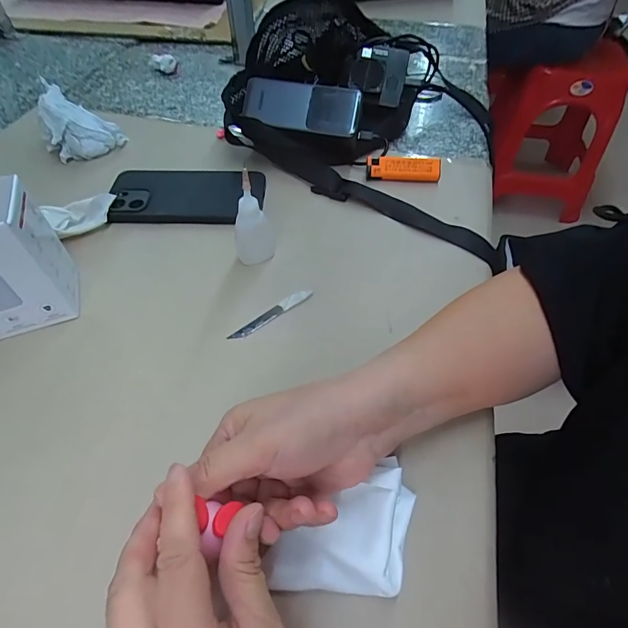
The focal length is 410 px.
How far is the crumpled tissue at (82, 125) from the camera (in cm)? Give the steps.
Edges: (41, 81), (127, 138)
Physical size across the line of sight ≈ 12.6 cm
Apparent size = √((127 − 41)² + (138 − 81)²) = 103 px
Depth = focal length × physical size / apparent size = 410 × 12.6 / 103 = 50.2 cm
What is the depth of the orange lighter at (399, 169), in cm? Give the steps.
Edges: (366, 167), (440, 170)
Physical size across the line of sight ≈ 8.1 cm
Apparent size = √((440 − 366)² + (170 − 167)²) = 74 px
Depth = focal length × physical size / apparent size = 410 × 8.1 / 74 = 44.9 cm
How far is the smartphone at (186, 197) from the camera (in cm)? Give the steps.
Edges: (110, 193), (265, 193)
Physical size across the line of sight ≈ 16.4 cm
Apparent size = 265 − 110 = 155 px
Depth = focal length × physical size / apparent size = 410 × 16.4 / 155 = 43.4 cm
